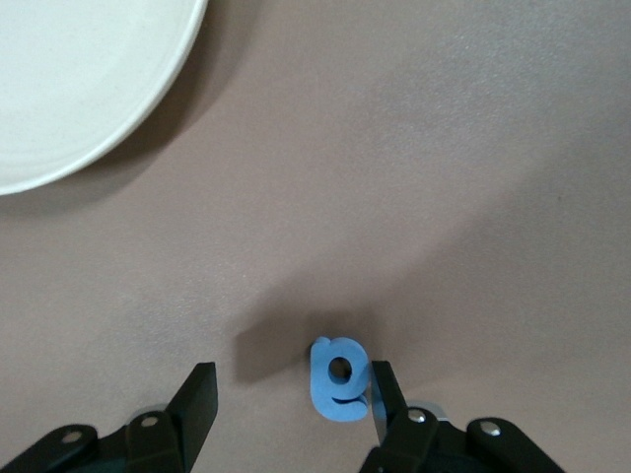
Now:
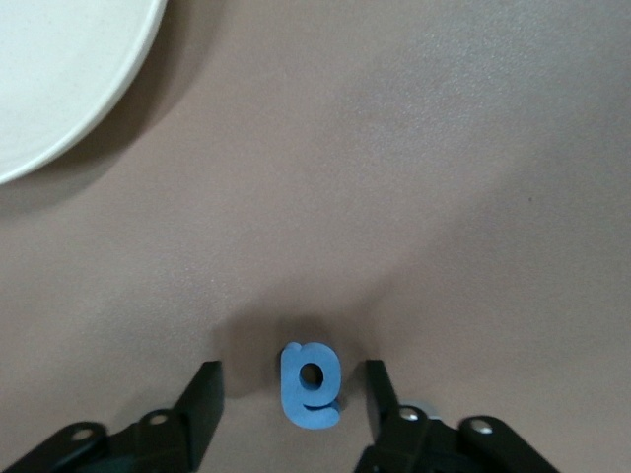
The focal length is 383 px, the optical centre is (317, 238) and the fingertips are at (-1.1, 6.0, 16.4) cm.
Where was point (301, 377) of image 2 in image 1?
[329, 371]
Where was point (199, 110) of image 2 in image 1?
[233, 111]
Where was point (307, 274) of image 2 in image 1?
[336, 270]
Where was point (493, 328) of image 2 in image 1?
[520, 326]
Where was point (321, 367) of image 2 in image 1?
[350, 361]
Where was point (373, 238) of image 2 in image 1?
[401, 236]
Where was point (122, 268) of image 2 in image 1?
[158, 263]
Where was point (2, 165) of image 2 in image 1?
[48, 164]
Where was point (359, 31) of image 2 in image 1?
[389, 33]
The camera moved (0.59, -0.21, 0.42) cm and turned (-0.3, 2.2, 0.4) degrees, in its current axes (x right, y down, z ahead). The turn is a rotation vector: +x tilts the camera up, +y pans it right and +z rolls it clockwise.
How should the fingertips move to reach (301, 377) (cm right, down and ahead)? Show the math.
Same point in image 1: (329, 371)
Lens distortion: small
Corrected for the turn = (329, 371) rotated by (0.3, -2.2, -0.4) degrees = (315, 369)
Disparity in x = 315 - 301 = 14 px
Pixels from centre = 315 - 317 = -2 px
Depth = (focal length * move right - pixels from centre * move ahead) / disparity = (383 * 0.59 - (-2) * 0.42) / 14 = (225.97 - (-0.84)) / 14 = 226.81 / 14 = 16.2 cm
Right of the camera = (x - centre x) * depth / focal length = (301 - 317) * 16.2 / 383 = -0.7 cm
Down from the camera = (y - centre y) * depth / focal length = (377 - 238) * 16.2 / 383 = 5.9 cm
From the fingertips = (right, down, depth) - fingertips = (-0.7, 5.9, 16.2) - (-1.1, 6.0, 16.4) = (0.4, -0.1, -0.2) cm
Is that point where the fingertips would close? yes
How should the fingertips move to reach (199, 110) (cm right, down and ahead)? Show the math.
Same point in image 1: (233, 111)
Lens distortion: small
Corrected for the turn = (233, 111) rotated by (0.3, -2.2, -0.4) degrees = (216, 108)
Disparity in x = 216 - 199 = 17 px
Pixels from centre = 216 - 317 = -101 px
Depth = (focal length * move right - pixels from centre * move ahead) / disparity = (383 * 0.59 - (-101) * 0.42) / 17 = (225.97 - (-42.42)) / 17 = 268.39 / 17 = 15.8 cm
Right of the camera = (x - centre x) * depth / focal length = (199 - 317) * 15.8 / 383 = -4.9 cm
Down from the camera = (y - centre y) * depth / focal length = (110 - 238) * 15.8 / 383 = -5.3 cm
From the fingertips = (right, down, depth) - fingertips = (-4.9, -5.3, 15.8) - (-1.1, 6.0, 16.4) = (-3.8, -11.3, -0.6) cm
Is that point where the fingertips would close? no
